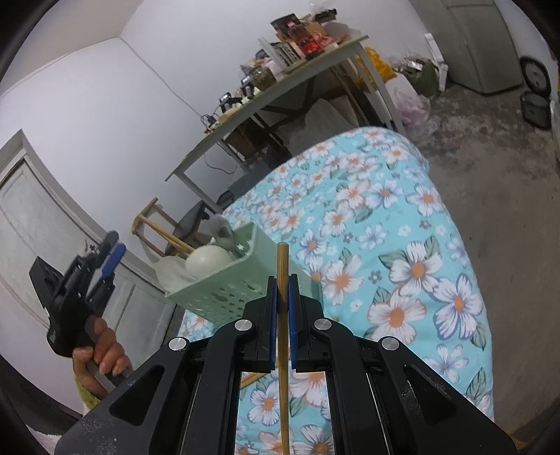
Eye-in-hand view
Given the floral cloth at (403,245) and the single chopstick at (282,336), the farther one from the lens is the floral cloth.
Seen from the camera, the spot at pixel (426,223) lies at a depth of 241 mm.
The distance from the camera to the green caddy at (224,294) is 249 mm.
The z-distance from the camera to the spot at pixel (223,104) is 1194 mm.
